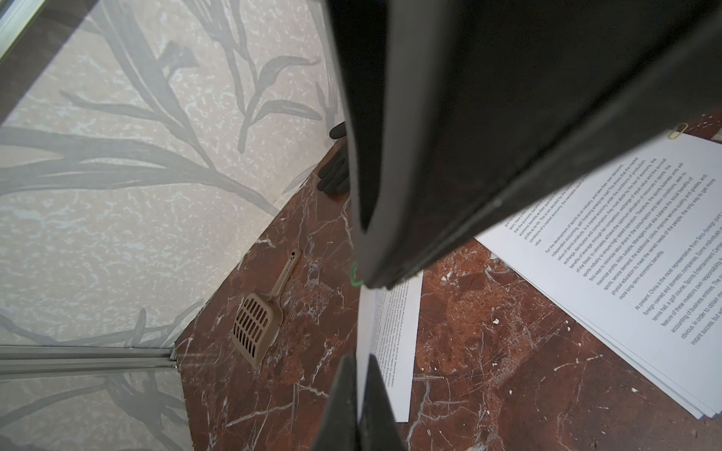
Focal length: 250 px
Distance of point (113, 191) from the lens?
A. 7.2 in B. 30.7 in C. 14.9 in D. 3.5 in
C
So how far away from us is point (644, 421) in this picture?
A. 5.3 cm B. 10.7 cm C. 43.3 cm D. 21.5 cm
D
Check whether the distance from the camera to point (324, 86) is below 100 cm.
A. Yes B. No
A
